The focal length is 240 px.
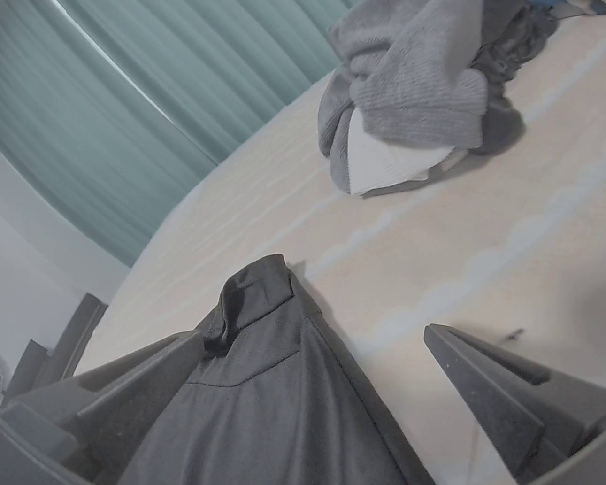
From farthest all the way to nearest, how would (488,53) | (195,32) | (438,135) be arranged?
(195,32) → (488,53) → (438,135)

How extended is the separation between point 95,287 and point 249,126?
2.035m

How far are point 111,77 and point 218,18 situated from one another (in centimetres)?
77.7

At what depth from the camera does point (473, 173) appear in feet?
0.475

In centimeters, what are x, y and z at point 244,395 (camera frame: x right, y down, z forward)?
(-4.2, 11.1, 16.1)

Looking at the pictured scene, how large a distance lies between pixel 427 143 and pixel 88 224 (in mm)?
2682

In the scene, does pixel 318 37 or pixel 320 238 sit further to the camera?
pixel 318 37

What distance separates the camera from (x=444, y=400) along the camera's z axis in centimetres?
9.0

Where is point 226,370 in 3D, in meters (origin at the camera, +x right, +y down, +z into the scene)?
(-0.062, 0.107, 0.188)

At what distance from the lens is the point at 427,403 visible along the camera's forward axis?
9.4 centimetres

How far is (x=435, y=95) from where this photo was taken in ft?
0.375

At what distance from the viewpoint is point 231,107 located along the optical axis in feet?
4.053

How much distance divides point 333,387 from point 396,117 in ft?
0.536

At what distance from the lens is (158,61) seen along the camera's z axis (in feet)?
3.360

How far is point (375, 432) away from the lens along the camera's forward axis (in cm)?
9.4

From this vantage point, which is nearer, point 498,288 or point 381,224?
point 498,288

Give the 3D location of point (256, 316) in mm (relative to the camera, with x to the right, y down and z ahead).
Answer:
(-39, 62, 201)

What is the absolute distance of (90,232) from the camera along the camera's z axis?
6.169 ft

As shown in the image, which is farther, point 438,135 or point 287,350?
point 287,350

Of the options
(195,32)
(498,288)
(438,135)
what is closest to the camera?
(498,288)

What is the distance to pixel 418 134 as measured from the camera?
13.4 cm

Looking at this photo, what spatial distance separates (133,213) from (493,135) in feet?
7.397

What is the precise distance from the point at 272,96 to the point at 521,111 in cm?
132.3
